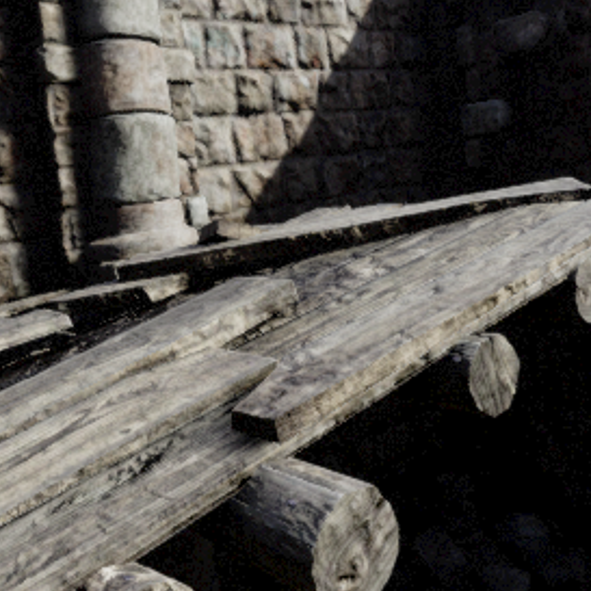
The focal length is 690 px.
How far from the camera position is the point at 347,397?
2.20m

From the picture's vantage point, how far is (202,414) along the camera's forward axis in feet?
7.97

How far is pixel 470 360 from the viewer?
243 cm

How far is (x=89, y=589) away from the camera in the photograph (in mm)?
1654

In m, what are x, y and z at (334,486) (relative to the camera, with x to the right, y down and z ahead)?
(0.10, 0.48, 1.79)

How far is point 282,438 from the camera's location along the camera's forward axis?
6.71ft

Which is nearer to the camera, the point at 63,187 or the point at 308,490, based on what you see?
the point at 308,490

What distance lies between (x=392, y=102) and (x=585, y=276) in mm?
5728

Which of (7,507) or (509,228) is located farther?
(509,228)

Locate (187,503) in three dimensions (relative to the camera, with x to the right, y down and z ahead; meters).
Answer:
(-0.28, 0.53, 1.86)

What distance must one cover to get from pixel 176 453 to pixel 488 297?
1.30m

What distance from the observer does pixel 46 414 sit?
2.61 m

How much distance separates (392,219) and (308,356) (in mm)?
2170

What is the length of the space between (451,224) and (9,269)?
355 centimetres

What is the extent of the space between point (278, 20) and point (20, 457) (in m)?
6.04

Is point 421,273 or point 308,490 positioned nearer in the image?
point 308,490

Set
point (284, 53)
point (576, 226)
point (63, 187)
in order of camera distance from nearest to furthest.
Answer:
1. point (576, 226)
2. point (63, 187)
3. point (284, 53)

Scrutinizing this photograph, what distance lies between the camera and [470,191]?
8783mm

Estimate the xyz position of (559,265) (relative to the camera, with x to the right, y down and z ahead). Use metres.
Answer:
(1.17, -0.14, 2.99)

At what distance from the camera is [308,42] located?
7.49m

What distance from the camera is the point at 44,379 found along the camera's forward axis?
2946 mm

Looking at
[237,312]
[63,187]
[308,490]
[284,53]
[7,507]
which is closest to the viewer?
[308,490]

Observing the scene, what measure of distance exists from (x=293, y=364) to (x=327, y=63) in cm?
592
